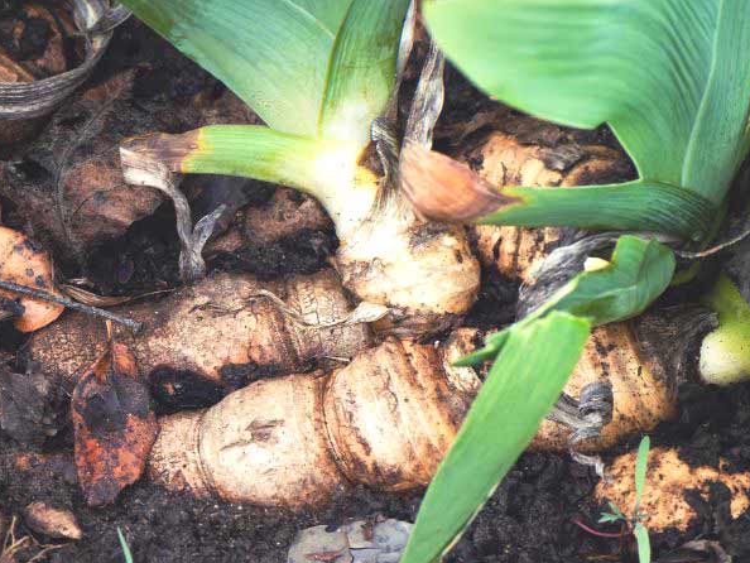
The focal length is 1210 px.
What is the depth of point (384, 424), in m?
0.289
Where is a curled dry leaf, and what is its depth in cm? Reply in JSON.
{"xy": [80, 177], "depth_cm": 31.0}
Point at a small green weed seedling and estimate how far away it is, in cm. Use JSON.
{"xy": [635, 513], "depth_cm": 27.3}
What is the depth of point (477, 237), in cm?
29.8
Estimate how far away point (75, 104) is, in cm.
32.2
